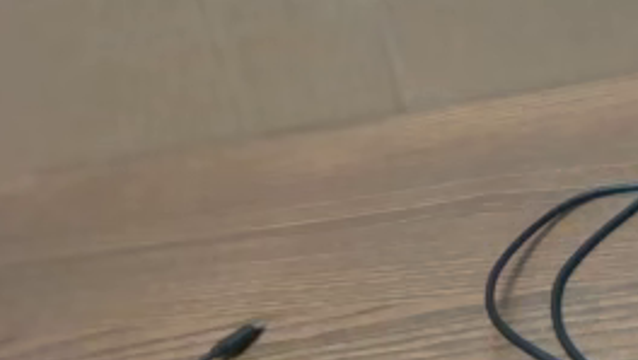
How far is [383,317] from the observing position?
1.393 ft

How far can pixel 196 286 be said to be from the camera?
0.518 m

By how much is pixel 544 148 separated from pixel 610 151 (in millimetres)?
47

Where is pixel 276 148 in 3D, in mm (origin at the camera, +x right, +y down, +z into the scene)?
(-34, -28, 674)

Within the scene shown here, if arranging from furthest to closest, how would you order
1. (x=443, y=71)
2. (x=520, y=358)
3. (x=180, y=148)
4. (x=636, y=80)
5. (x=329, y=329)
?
(x=180, y=148)
(x=443, y=71)
(x=636, y=80)
(x=329, y=329)
(x=520, y=358)

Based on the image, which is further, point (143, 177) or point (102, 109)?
point (102, 109)

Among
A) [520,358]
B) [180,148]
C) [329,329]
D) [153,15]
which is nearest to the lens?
[520,358]

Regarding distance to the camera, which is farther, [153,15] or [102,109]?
[102,109]

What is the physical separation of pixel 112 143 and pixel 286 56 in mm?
206

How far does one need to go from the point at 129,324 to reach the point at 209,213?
12.2 centimetres

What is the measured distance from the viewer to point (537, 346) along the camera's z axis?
0.362 meters

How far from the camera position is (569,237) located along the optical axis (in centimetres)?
43.2

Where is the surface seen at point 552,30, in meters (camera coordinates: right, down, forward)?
(0.181, -0.116, 0.588)

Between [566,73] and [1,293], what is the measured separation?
455 mm

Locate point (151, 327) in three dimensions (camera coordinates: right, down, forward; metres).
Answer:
(-0.100, 0.088, 0.492)

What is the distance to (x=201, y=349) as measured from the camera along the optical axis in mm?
455

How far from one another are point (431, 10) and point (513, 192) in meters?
0.188

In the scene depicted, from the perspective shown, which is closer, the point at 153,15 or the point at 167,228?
the point at 167,228

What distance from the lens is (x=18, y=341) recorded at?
1.728 ft

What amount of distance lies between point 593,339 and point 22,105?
600 millimetres

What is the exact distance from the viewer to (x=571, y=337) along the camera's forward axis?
0.365 m

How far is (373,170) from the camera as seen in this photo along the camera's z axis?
1.907 ft

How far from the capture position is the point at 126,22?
696 millimetres
